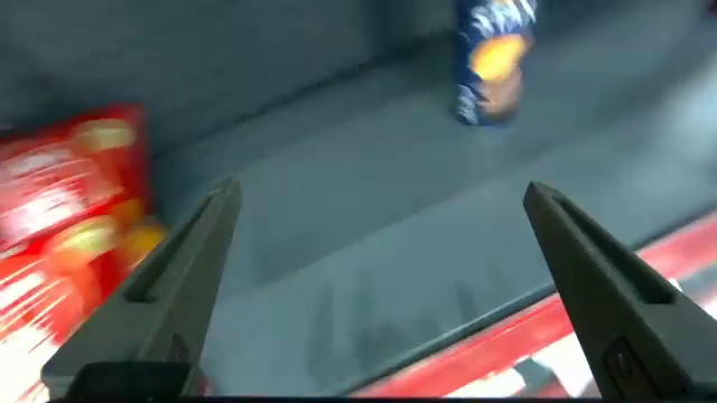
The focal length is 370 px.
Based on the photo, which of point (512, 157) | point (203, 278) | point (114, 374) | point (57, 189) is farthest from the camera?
point (512, 157)

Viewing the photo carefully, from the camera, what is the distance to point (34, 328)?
8.83 inches

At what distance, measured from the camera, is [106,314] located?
7.6 centimetres

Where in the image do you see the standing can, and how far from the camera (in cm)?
(492,62), 33.6 cm

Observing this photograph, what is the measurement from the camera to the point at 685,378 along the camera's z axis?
0.214 ft

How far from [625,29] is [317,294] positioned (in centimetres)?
52.2

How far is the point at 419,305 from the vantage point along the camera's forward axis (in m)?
0.287

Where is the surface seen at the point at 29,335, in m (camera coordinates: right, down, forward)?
(-0.195, 0.074, 0.222)

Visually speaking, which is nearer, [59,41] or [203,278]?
[203,278]

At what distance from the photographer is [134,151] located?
0.340m

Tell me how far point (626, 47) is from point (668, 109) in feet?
0.420

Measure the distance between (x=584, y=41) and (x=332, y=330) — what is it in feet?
1.594

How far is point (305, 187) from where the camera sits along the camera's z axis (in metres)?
0.398

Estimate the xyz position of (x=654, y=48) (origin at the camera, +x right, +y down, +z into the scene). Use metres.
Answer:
(0.360, -0.197, 0.446)

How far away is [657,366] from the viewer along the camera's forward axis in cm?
7.1

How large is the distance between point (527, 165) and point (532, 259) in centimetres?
11.0

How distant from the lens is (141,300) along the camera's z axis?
0.083 m

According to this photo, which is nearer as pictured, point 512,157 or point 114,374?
point 114,374
